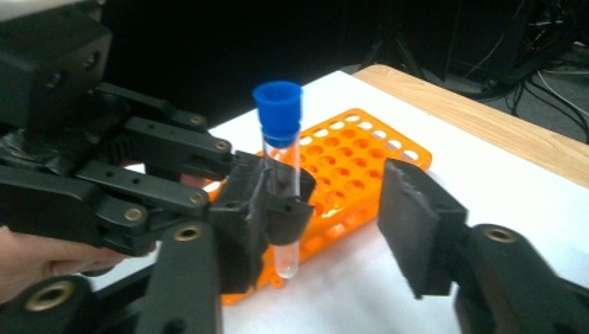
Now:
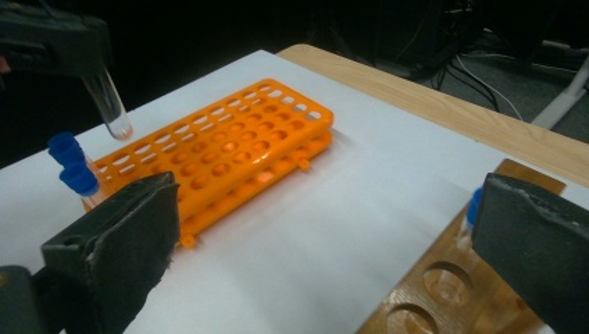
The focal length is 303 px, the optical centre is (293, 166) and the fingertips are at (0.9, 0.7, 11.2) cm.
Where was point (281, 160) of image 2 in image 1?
[375, 203]
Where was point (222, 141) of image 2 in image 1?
[313, 176]
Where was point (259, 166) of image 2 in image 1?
[354, 208]
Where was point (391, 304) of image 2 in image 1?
out of view
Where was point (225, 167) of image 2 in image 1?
[318, 206]
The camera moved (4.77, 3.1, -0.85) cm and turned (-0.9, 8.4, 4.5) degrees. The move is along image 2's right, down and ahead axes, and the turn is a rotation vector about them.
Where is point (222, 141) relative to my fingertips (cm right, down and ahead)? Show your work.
Match in image 1: (313, 176)
Lens distortion: small
Corrected for the turn = (313, 176) rotated by (0.9, -8.4, -4.5) degrees = (269, 171)
Disparity in x = 269 - 222 = 47 px
Pixels from centre = 269 - 293 = -24 px
Depth = (focal length × move right - pixels from centre × move ahead) / disparity = (303 × 4.77 - (-24) × (-0.85)) / 47 = (1445.31 - 20.4) / 47 = 1424.91 / 47 = 30.3 cm
Right of the camera = (x - centre x) × depth / focal length = (222 - 293) × 30.3 / 303 = -7.1 cm
Down from the camera = (y - centre y) × depth / focal length = (141 - 166) × 30.3 / 303 = -2.5 cm
Offset = (right, down, depth) - fingertips = (-7.1, -2.5, 30.3) - (0.9, 0.7, 11.2) = (-8.0, -3.2, 19.1) cm
If I closed now, would that point be between the fingertips? no
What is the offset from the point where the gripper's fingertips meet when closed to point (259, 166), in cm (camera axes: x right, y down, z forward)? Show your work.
Match in image 1: (354, 208)
Lens distortion: small
Corrected for the turn = (354, 208) rotated by (0.9, -8.4, -4.5) degrees = (312, 199)
Disparity in x = 312 - 259 = 53 px
Pixels from centre = 312 - 293 = 19 px
Depth = (focal length × move right - pixels from centre × move ahead) / disparity = (303 × 4.77 - 19 × (-0.85)) / 53 = (1445.31 - (-16.15)) / 53 = 1461.46 / 53 = 27.6 cm
Right of the camera = (x - centre x) × depth / focal length = (259 - 293) × 27.6 / 303 = -3.1 cm
Down from the camera = (y - centre y) × depth / focal length = (166 - 166) × 27.6 / 303 = 0.0 cm
Offset = (right, down, depth) - fingertips = (-3.1, 0.0, 27.6) - (0.9, 0.7, 11.2) = (-4.0, -0.7, 16.4) cm
If I closed now, would that point be between the fingertips? no
